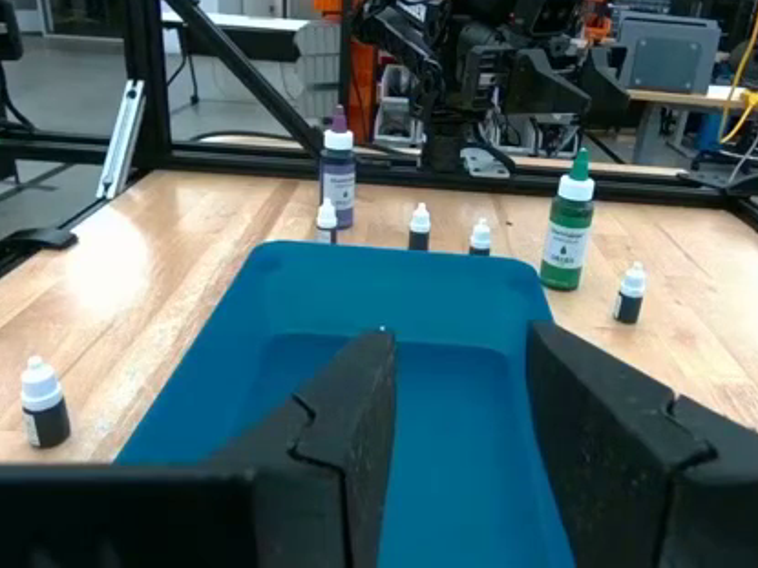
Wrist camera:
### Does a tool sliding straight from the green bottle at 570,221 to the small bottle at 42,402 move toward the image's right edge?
No

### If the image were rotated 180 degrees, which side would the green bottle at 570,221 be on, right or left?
Left

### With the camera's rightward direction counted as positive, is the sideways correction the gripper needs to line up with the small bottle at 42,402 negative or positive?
Negative

